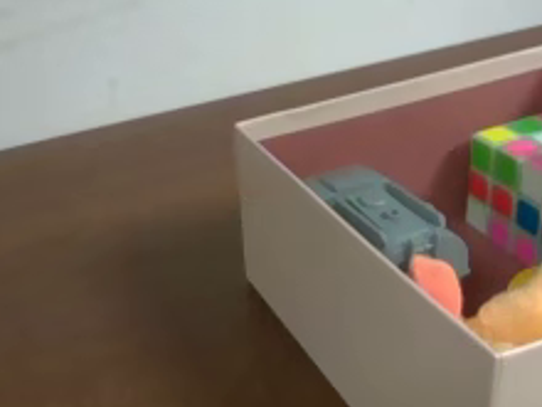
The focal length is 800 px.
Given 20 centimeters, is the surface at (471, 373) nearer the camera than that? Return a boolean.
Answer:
False
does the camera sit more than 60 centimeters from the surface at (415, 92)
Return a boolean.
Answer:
False
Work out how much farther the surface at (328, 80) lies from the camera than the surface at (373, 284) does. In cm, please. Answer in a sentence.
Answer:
With the surface at (373, 284) set to zero depth, the surface at (328, 80) sits at 38.5 centimeters.
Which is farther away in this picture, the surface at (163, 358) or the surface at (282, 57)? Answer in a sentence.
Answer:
Of the surface at (163, 358) and the surface at (282, 57), the one with the larger depth is the surface at (282, 57).
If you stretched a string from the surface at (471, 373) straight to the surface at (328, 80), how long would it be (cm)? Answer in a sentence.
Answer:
A straight line from the surface at (471, 373) to the surface at (328, 80) would be 45.9 centimeters long.
